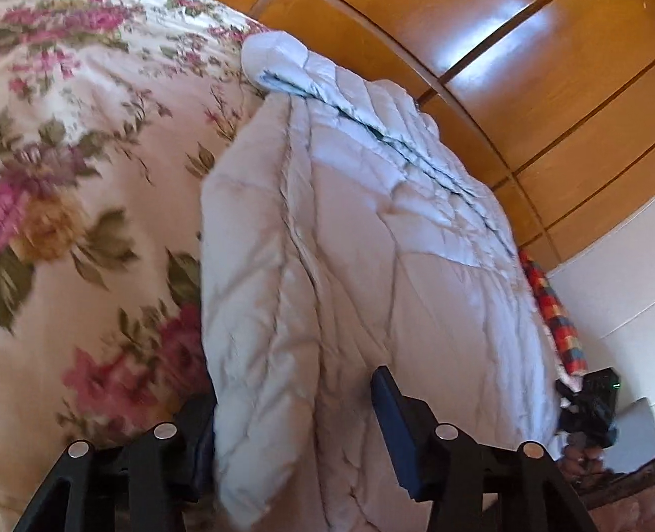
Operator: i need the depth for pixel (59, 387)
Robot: 62 mm
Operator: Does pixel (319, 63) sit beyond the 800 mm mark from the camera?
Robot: no
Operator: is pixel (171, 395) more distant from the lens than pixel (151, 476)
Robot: yes
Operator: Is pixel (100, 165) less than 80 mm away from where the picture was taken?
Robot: no
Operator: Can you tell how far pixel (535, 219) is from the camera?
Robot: 951 mm
